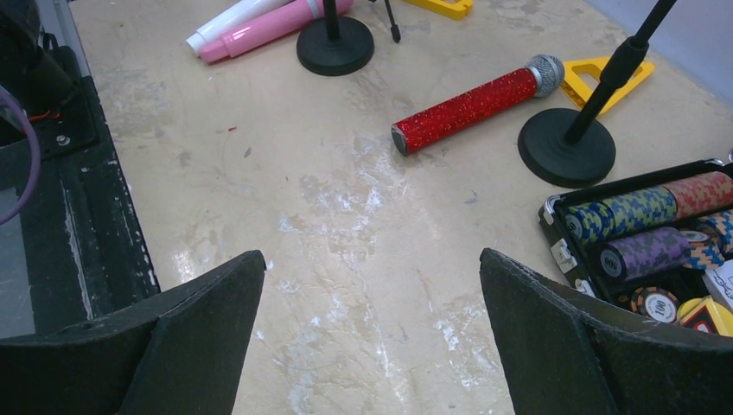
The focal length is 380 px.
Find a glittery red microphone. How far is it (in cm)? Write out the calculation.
Location: (423, 129)
Opposite edges: (396, 145), (563, 65)
Size in pixels = sqrt((563 - 396)^2 + (145 - 65)^2) = 185 px
Real size ≈ 22.7 cm
Depth = focal length * real size / size in pixels = 380 * 22.7 / 185 = 46.6 cm
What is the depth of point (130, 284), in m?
0.379
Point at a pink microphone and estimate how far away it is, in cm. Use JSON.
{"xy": [289, 17], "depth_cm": 52.7}
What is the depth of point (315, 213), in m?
0.416
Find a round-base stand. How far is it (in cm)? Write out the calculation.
Location: (569, 164)
Opposite edges: (523, 128), (610, 169)
Size in pixels = sqrt((610 - 523)^2 + (169 - 128)^2) = 96 px
Real size ≈ 10.6 cm
Depth = focal length * real size / size in pixels = 380 * 10.6 / 96 = 42.0 cm
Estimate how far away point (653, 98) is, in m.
0.485
